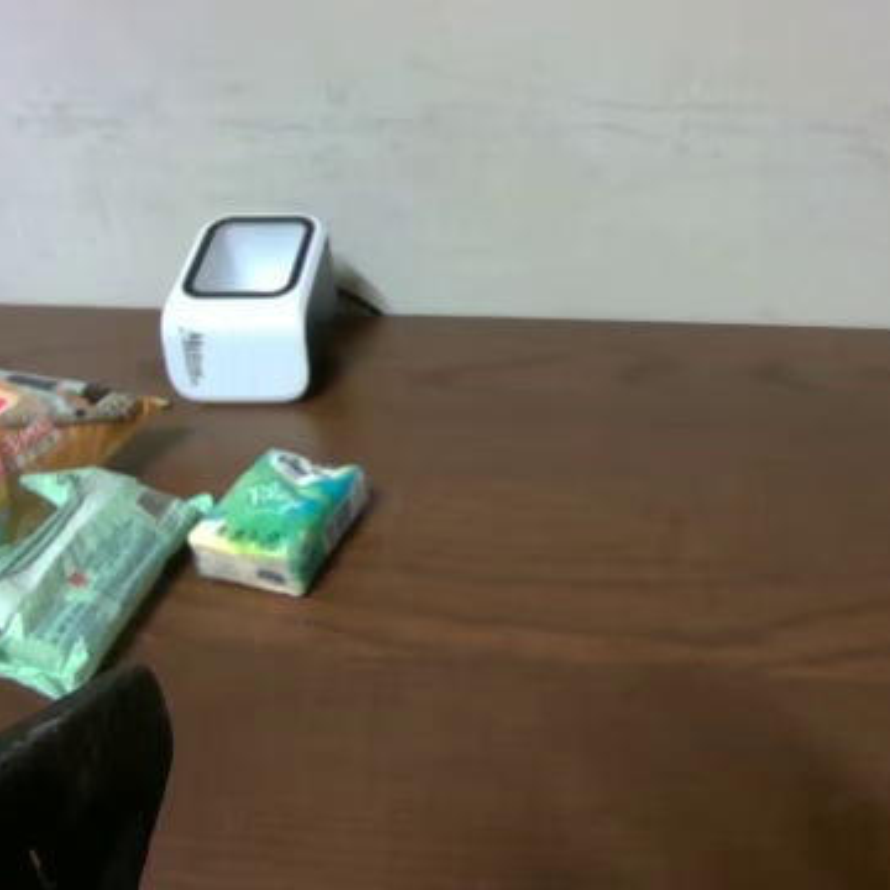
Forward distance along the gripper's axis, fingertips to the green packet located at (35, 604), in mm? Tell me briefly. Roughly 174 mm.
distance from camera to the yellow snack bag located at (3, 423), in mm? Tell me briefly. It's 363 mm away.
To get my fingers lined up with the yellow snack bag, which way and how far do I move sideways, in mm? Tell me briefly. Around 257 mm to the left.
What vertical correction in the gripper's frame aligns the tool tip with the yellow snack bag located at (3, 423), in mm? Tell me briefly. Move the gripper 72 mm down.
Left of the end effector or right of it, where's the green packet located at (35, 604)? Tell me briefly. Pretty sure it's left.
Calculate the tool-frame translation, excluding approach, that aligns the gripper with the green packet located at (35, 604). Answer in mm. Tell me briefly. Shift 200 mm to the left and 109 mm down.
